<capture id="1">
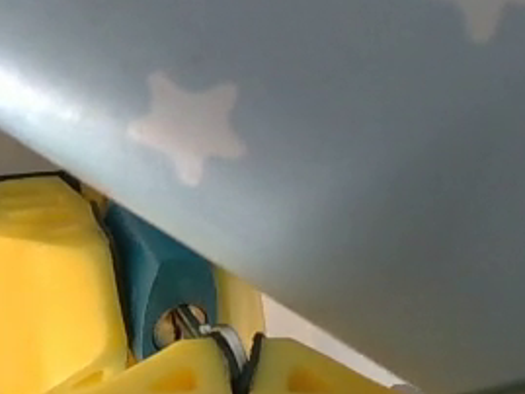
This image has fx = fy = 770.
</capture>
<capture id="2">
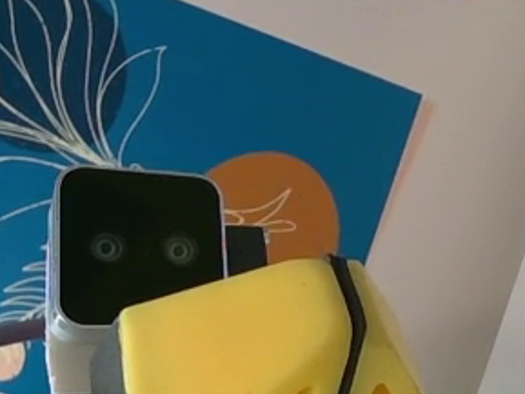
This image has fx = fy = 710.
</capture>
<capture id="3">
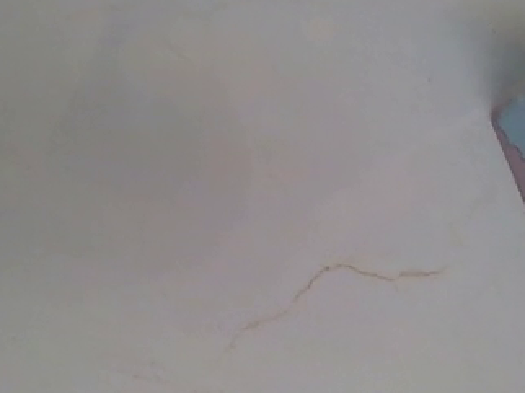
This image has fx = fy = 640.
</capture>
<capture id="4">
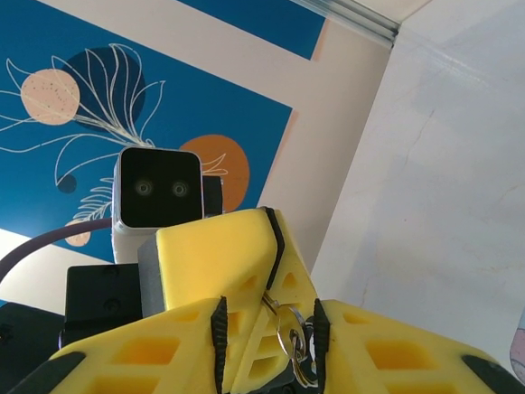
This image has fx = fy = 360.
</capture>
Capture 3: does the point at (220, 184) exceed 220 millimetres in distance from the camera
yes
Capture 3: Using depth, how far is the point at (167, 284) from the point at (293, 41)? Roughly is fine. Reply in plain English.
Measured in 3D, the distance from the point at (167, 284) to the point at (293, 41) is 150 millimetres.
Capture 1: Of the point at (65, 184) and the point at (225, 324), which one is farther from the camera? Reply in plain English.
Of the point at (225, 324) and the point at (65, 184), the one sitting further away is the point at (65, 184).
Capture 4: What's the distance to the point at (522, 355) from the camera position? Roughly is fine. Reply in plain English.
The camera is separated from the point at (522, 355) by 185 millimetres.
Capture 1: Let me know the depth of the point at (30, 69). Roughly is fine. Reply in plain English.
Along the camera's viewing axis, the point at (30, 69) is 52 millimetres out.
